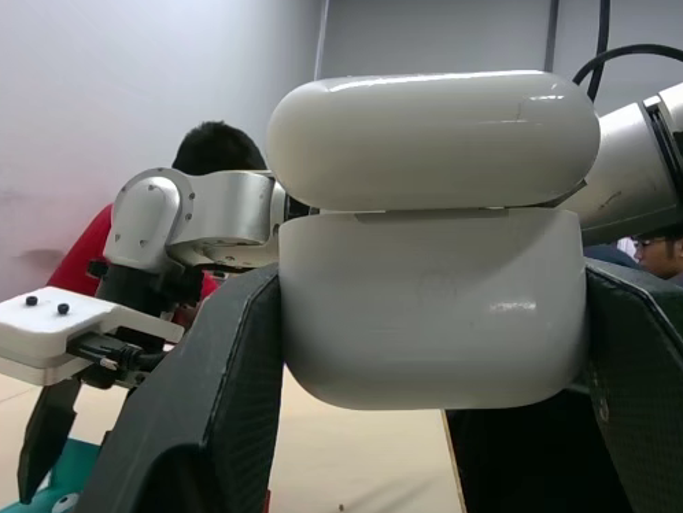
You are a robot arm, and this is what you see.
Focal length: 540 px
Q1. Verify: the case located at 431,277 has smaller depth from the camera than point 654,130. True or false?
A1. true

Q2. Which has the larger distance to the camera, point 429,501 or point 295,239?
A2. point 429,501

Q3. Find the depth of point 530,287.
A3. 8.5 centimetres

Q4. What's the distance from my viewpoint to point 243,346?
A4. 7.2 centimetres

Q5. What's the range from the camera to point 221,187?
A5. 31.8 centimetres

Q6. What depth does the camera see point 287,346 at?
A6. 9.3 centimetres

